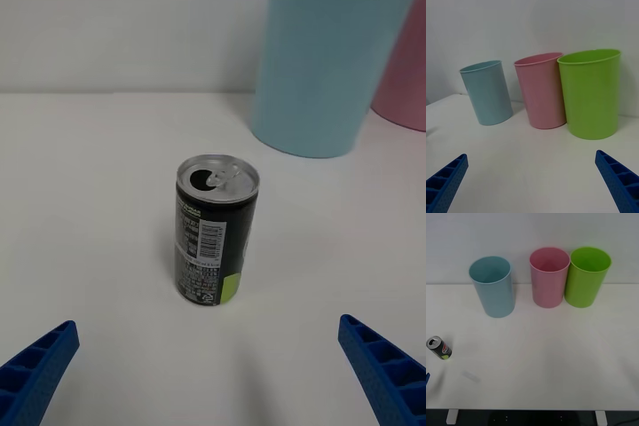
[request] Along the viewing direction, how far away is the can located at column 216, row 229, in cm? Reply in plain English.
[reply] The depth is 21.3 cm.
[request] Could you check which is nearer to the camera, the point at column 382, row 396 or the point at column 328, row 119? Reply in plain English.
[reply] Looks like the point at column 382, row 396.
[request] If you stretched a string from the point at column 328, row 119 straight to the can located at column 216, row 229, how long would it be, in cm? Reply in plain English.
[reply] Estimated: 27.2 cm.
